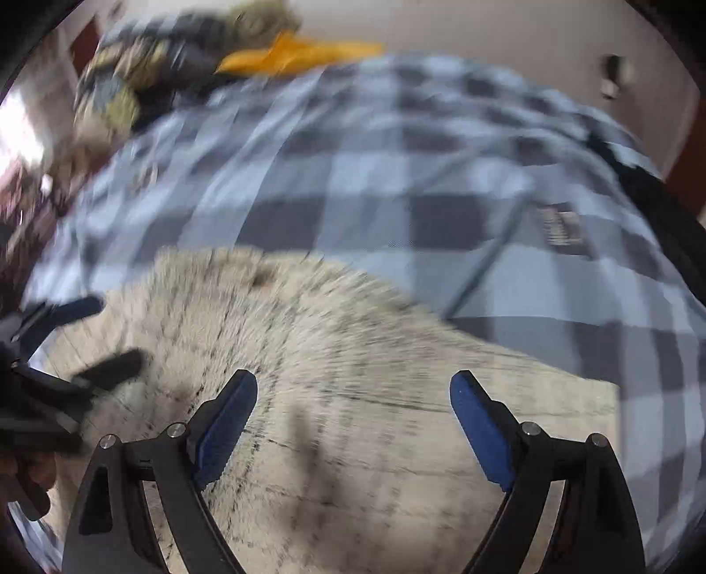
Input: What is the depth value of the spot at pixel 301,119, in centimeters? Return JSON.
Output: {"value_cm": 38.4}
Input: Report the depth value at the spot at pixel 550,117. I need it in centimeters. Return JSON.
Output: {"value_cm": 42.1}
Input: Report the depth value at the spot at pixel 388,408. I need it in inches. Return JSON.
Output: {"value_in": 6.0}
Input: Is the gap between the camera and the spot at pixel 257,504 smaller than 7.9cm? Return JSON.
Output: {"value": false}
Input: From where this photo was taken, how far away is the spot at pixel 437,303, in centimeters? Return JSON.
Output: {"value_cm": 18.9}
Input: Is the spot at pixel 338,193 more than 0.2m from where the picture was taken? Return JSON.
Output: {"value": true}
